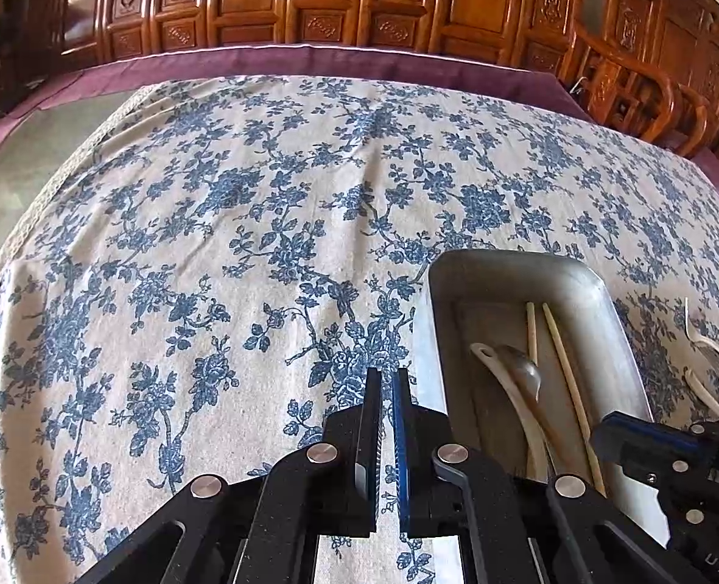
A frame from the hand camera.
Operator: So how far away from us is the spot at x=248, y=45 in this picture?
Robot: 91.8 cm.
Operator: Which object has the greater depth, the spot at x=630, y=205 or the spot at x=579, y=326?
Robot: The spot at x=630, y=205.
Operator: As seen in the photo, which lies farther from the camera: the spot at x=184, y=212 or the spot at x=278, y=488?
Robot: The spot at x=184, y=212.
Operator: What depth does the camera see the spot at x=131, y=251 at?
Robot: 26.5 cm.
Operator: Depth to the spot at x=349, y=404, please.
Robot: 20.8 cm.
